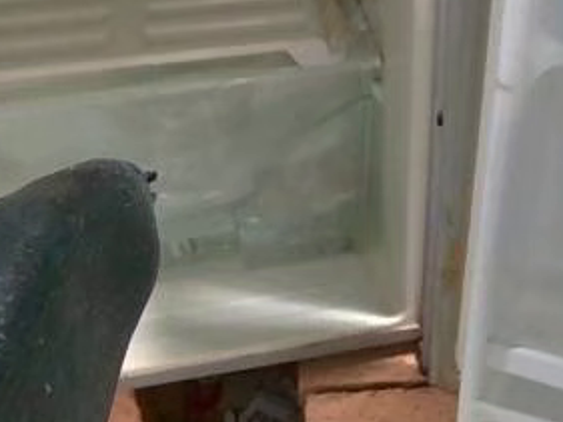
How far from the camera would you say pixel (97, 69) is? Roughly is fine. Use a full sentence.
From the lens, pixel (97, 69) is about 605 millimetres away.

Is distance camera to pixel (191, 183) smaller than 1000 millimetres? Yes or no?
Yes.

how far pixel (221, 291) from pixel (257, 41)
Roughly is fine. Use a full sentence.
A string stretched from pixel (221, 291) to pixel (257, 41) would measure 258 millimetres.

From the camera's point of view, is pixel (257, 325) or pixel (165, 107) farther away? Use a full sentence.
As for pixel (165, 107) and pixel (257, 325), the farther away is pixel (257, 325).

Which has the lower depth value, pixel (303, 375) or pixel (257, 41)? Use a full sentence.
The nearer to the camera, of pixel (303, 375) and pixel (257, 41), is pixel (257, 41).

What's the distance between pixel (165, 107) and pixel (257, 325)? Roughly is fine. Use a full sentence.
The direct distance between pixel (165, 107) and pixel (257, 325) works out to 221 millimetres.

how far is pixel (191, 183) from pixel (97, 69) in real life
Roughly is fine. Use a full sentence.
Pixel (97, 69) and pixel (191, 183) are 138 millimetres apart.

depth from camera for pixel (221, 291)
Roughly is fine. Use a full sentence.
In this image, the depth of pixel (221, 291) is roughly 769 millimetres.

